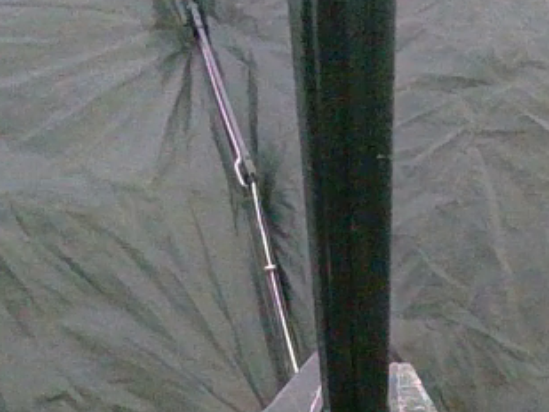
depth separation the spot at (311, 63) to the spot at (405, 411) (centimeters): 4
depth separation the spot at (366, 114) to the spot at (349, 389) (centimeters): 2
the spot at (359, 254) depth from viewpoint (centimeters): 8
